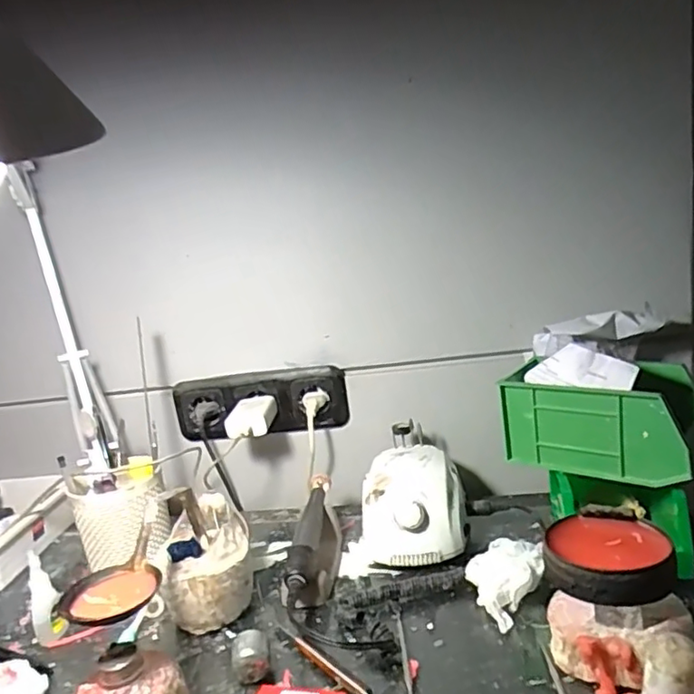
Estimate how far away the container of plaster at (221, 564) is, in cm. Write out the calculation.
Opposite edges: (202, 493), (215, 630)
Real size ≈ 13.2 cm
Size in the image = √((215 - 202)² + (630 - 493)²) = 138 px
Focal length ≈ 600 px
Depth = focal length × real size / size in the image = 600 × 13.2 / 138 = 57.4 cm
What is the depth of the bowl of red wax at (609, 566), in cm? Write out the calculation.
Opposite edges: (543, 556), (676, 566)
Real size ≈ 8.2 cm
Size in the image = √((676 - 543)² + (566 - 556)²) = 133 px
Depth = focal length × real size / size in the image = 600 × 8.2 / 133 = 37.0 cm
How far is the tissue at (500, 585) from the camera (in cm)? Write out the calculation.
Opposite edges: (504, 537), (504, 634)
Real size ≈ 8.7 cm
Size in the image = 634 - 537 = 97 px
Depth = focal length × real size / size in the image = 600 × 8.7 / 97 = 53.8 cm
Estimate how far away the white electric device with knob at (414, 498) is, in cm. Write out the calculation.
Opposite edges: (415, 444), (414, 567)
Real size ≈ 13.3 cm
Size in the image = √((415 - 414)² + (567 - 444)²) = 123 px
Depth = focal length × real size / size in the image = 600 × 13.3 / 123 = 64.9 cm
